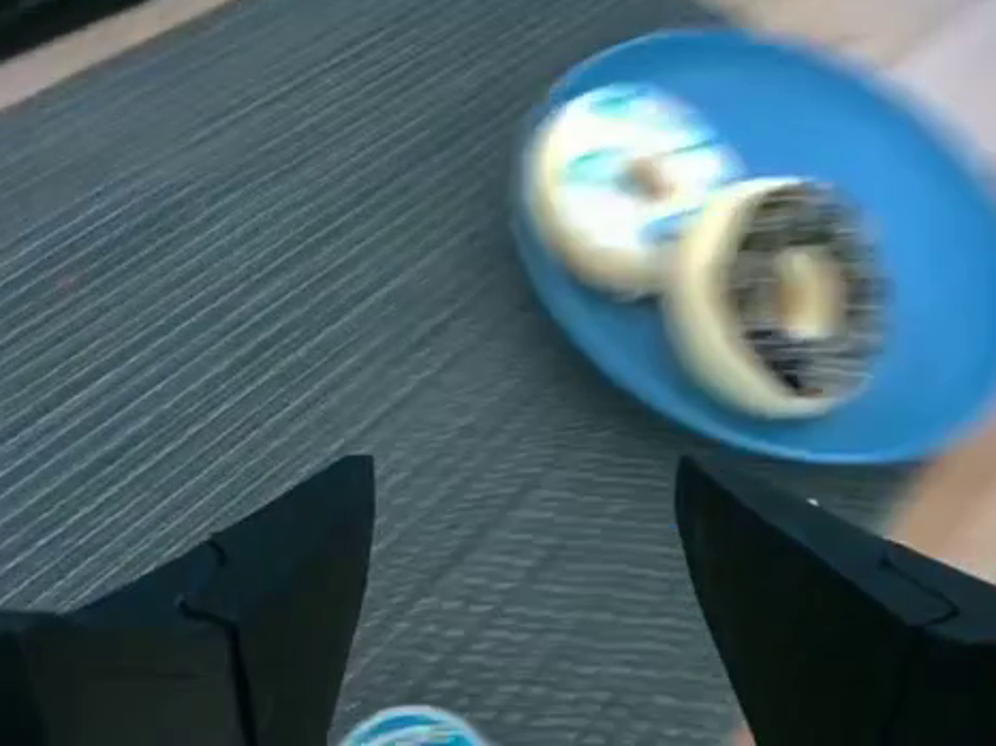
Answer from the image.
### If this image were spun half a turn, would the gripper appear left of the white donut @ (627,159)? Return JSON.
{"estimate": "no"}

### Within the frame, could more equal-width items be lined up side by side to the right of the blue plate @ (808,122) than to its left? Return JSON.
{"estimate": "no"}

